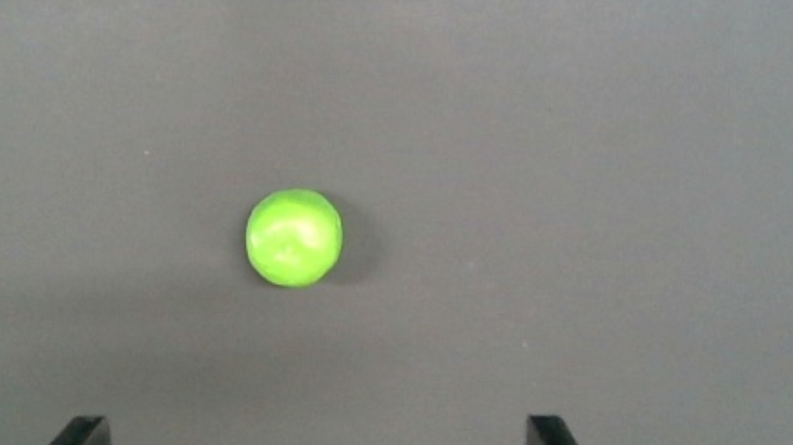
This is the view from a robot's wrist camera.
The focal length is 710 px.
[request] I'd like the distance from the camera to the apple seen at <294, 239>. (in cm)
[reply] 54.3
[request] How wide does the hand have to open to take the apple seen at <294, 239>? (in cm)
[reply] 7.8
